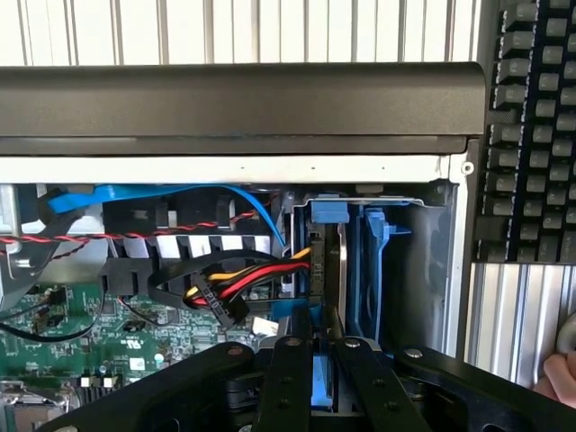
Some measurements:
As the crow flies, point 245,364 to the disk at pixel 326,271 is 8 centimeters.
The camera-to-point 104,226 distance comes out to 22 centimeters.
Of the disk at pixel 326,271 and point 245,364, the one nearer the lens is point 245,364.
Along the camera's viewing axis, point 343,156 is 14 centimeters out.
